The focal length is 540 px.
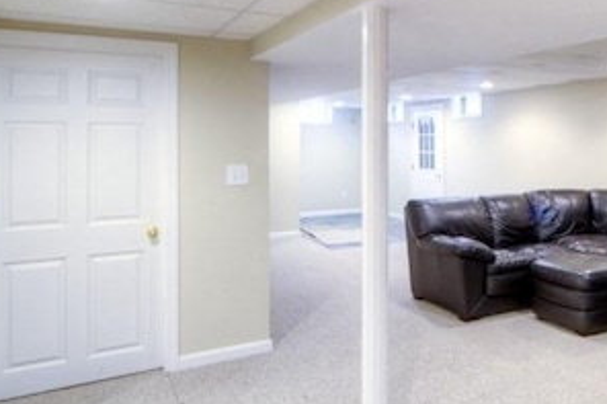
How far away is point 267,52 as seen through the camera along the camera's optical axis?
3.53 metres

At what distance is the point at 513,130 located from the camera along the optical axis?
23.1 feet

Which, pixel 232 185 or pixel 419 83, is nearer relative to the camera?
pixel 232 185

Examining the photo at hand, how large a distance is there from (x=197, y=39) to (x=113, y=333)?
194cm

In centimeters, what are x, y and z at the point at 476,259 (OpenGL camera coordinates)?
(146, -48, -431)

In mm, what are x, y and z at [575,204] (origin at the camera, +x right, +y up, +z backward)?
(2921, -28, -5306)

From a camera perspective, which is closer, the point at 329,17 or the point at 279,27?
the point at 329,17

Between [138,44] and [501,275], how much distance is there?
3202 mm

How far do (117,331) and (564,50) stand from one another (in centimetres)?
386

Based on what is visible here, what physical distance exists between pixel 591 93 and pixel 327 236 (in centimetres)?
459

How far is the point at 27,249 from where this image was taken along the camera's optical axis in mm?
3616

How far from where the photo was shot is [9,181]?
356 centimetres

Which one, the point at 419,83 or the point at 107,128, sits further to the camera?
the point at 419,83

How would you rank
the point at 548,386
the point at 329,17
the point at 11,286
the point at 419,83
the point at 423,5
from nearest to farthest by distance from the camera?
1. the point at 423,5
2. the point at 329,17
3. the point at 548,386
4. the point at 11,286
5. the point at 419,83

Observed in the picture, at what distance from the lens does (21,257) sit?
3609mm

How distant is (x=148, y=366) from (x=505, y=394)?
2298 millimetres

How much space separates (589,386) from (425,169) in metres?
6.60

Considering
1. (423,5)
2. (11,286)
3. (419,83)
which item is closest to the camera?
(423,5)

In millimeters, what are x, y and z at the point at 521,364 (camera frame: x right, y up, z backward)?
(1459, -1080, -3403)

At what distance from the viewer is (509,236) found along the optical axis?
5108 millimetres

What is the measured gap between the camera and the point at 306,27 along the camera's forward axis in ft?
9.41

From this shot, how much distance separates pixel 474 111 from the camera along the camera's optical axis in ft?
25.4

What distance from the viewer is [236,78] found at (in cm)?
388
